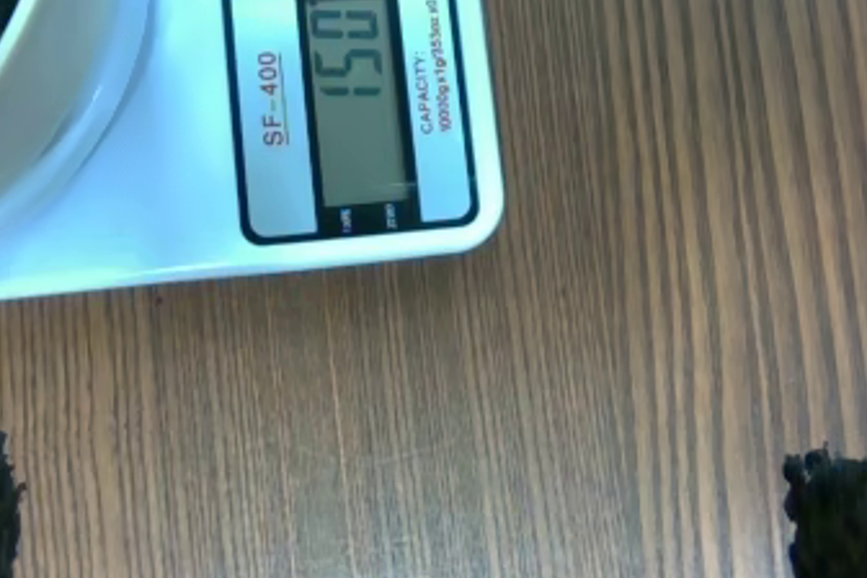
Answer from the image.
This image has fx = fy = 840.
Tell me whether the hand should shift up or down, as the wrist camera sees it, to point at the white bowl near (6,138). -> up
How far off are the gripper fingertips from the kitchen scale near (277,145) (centimeters)? Roughly is fine. -> 12
After a 8 centimeters push forward along its pointing axis, is the end effector still shy of the white bowl? -> no
To center the gripper on the white bowl, go left or right? -> left
